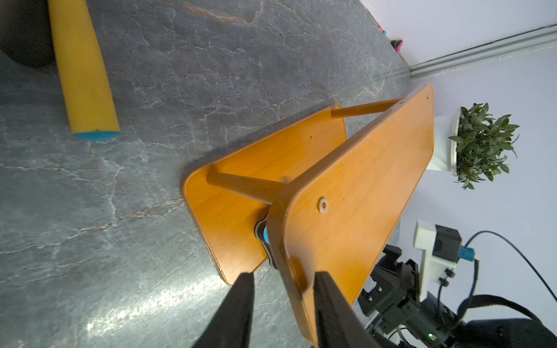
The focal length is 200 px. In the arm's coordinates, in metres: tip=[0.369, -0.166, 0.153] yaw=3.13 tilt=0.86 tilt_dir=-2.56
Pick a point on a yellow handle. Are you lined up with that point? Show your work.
Yellow handle: pixel (86, 88)
Spot straight below the gripper: (280, 282)
Gap right in the picture ≈ -0.067 m
Gap up in the picture ≈ 0.100 m
Picture right, in the arm's axes = (cos(yaw), sin(yaw)) = (cos(3.13), sin(3.13)) = (-1.000, 0.012)
Picture up, in the arm's axes = (-sin(yaw), cos(yaw)) = (-0.012, -1.000)
Move = gap right * picture right + gap up * picture up = -0.067 * (-1.000, 0.012) + 0.100 * (-0.012, -1.000) = (0.066, -0.101) m
Goal = tip + move = (0.369, -0.166) + (0.066, -0.101) = (0.435, -0.267) m
Length of the move = sqrt(0.066^2 + (-0.101)^2) = 0.121 m
Lined up (within 0.02 m)? 0.121 >= 0.02, so no
